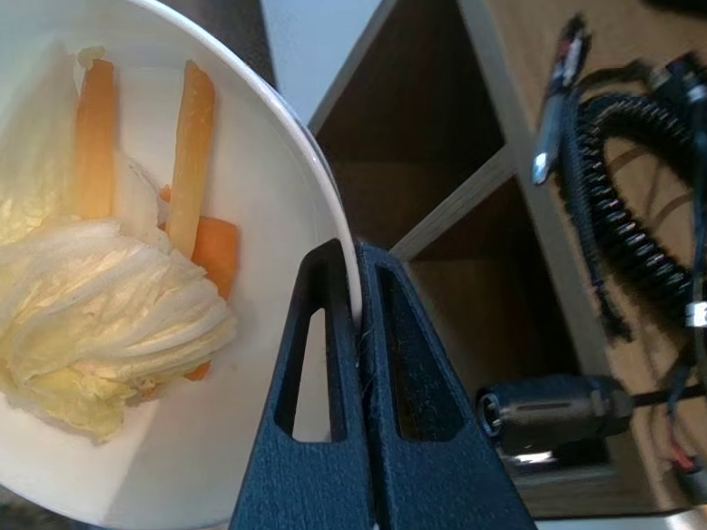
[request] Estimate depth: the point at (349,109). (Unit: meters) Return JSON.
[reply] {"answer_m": 0.558}
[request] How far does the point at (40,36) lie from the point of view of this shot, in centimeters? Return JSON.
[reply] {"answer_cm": 12.2}
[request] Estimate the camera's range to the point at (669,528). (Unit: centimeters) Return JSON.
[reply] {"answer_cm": 25.8}
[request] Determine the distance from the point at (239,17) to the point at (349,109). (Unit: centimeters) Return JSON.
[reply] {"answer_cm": 43.7}
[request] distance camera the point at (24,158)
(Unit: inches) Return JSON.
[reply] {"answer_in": 5.4}
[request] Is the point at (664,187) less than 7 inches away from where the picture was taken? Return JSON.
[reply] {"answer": false}
